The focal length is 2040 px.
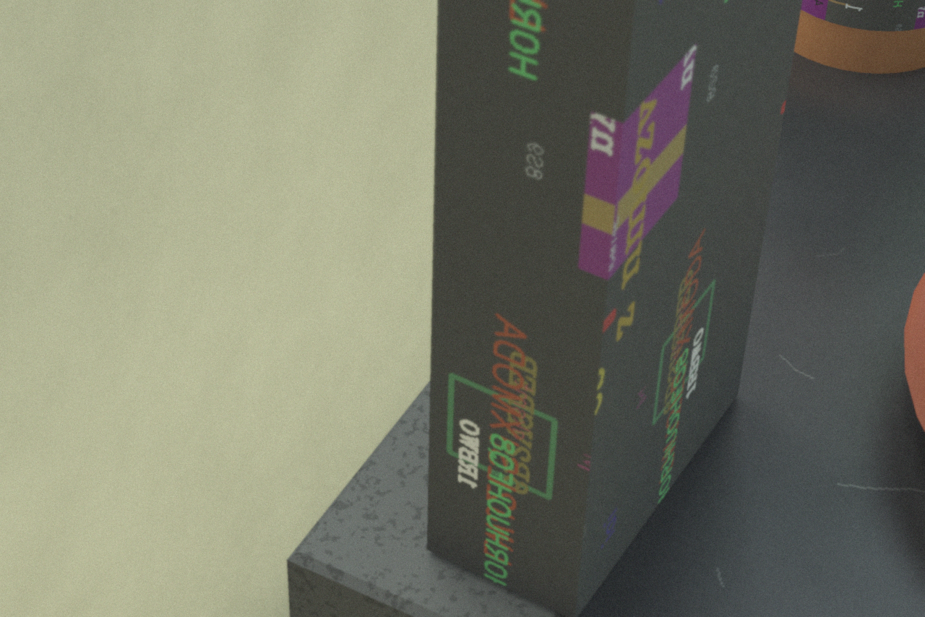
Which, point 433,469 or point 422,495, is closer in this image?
point 433,469

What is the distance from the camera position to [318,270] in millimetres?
1086

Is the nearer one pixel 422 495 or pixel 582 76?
pixel 582 76

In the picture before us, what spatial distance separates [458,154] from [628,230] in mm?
35

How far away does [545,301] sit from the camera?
1.281 ft

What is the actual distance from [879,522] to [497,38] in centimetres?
17.3

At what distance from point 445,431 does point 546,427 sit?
28 millimetres

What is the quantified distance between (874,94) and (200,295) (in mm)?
457

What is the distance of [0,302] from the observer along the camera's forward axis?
819 millimetres

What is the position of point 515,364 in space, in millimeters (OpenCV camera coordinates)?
(11, 11, 406)

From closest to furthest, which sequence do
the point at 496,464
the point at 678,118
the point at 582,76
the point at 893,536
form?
the point at 582,76 < the point at 678,118 < the point at 496,464 < the point at 893,536

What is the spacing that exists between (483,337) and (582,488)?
1.52 inches

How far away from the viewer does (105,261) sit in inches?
34.73

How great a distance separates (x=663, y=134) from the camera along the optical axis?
374 millimetres

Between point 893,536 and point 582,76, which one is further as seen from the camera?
point 893,536

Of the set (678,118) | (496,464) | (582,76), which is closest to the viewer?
(582,76)

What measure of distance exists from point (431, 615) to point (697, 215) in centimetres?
10.8

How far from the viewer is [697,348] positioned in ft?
1.478

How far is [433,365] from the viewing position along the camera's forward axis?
1.378 ft

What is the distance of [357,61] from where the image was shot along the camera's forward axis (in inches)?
40.94

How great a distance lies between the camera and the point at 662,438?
0.453 meters

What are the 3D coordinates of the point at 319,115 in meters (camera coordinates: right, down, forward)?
(-0.072, -0.097, 1.022)

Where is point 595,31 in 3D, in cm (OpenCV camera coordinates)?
(2.3, -4.7, 34.5)
